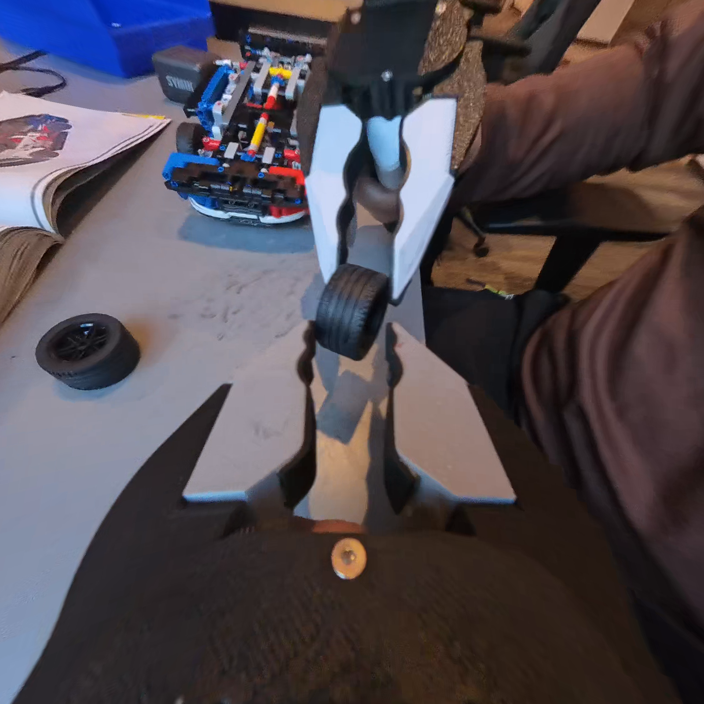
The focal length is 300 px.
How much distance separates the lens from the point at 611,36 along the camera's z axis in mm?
4043

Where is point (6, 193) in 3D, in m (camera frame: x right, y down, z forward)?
(-0.260, -0.119, 0.222)

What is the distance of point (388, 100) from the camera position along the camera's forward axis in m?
0.159

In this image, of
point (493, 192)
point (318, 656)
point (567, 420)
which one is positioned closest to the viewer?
point (318, 656)

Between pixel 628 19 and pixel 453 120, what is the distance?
22.702 ft

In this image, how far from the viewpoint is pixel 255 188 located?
0.238 m

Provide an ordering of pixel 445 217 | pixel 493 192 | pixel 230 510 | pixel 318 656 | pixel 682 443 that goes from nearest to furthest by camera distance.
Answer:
1. pixel 318 656
2. pixel 230 510
3. pixel 682 443
4. pixel 493 192
5. pixel 445 217

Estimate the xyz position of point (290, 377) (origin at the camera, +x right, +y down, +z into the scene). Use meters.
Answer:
(-0.020, 0.008, 0.096)

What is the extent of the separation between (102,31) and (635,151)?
2.168 feet

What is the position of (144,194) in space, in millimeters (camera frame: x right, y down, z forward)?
(-205, -155, 292)

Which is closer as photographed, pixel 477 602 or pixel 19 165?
pixel 477 602

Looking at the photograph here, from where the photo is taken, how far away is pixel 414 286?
10.09 inches

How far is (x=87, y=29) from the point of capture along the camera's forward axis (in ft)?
1.327

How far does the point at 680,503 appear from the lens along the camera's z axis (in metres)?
0.183

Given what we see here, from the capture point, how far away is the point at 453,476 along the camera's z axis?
6.7 centimetres

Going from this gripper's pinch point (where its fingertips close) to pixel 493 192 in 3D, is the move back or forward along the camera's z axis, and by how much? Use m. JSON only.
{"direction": "forward", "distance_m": 0.136}

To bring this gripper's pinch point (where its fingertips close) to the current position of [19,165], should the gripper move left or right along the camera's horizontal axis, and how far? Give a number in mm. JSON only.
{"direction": "left", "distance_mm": 281}

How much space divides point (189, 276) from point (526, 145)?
0.306 meters

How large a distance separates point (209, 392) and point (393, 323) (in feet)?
0.419

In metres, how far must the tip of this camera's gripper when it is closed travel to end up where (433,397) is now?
0.074

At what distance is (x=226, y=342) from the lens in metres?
0.207

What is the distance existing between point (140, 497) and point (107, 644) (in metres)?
0.026

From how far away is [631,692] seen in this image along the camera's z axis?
3.8 centimetres

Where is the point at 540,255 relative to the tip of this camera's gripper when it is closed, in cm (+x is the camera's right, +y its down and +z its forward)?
(92.5, -45.8, 129.8)

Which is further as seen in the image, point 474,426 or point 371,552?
point 474,426

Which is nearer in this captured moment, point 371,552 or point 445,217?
point 371,552

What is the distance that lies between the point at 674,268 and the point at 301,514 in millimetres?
308
